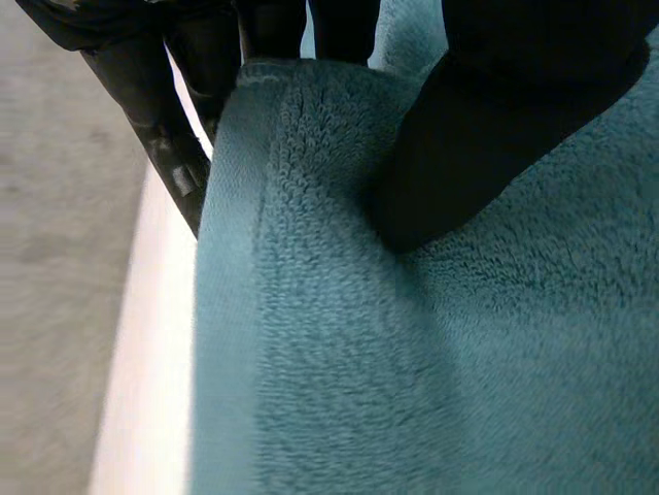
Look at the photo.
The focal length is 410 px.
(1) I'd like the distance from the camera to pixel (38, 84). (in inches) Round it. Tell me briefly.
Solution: Relative to the camera, pixel (38, 84) sits at a depth of 22in.
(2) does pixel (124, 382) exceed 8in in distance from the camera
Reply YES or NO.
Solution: YES.
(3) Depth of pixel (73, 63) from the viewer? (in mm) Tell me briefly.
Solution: Pixel (73, 63) is at a depth of 590mm.
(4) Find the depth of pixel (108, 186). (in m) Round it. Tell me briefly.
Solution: Pixel (108, 186) sits 0.58m from the camera.
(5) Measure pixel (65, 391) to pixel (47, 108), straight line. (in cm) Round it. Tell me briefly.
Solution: The distance from pixel (65, 391) to pixel (47, 108) is 38cm.
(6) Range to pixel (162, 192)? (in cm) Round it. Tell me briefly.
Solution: The distance between the lens and pixel (162, 192) is 56cm.
